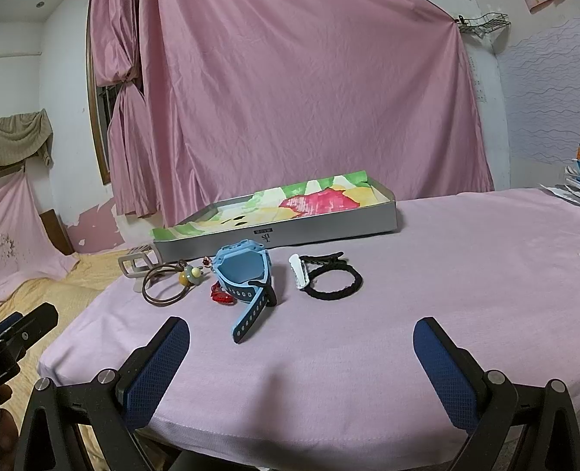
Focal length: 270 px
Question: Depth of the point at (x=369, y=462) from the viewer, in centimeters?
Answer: around 8.9 centimeters

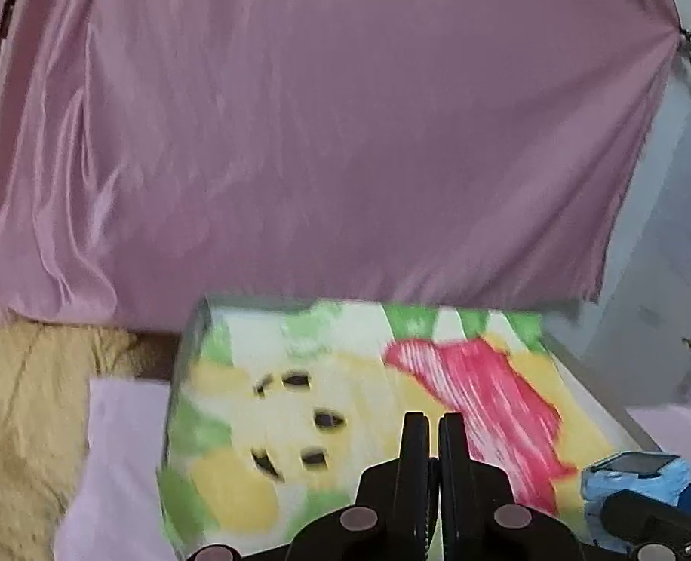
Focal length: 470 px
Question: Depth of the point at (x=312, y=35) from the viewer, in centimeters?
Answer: around 85.1 centimeters

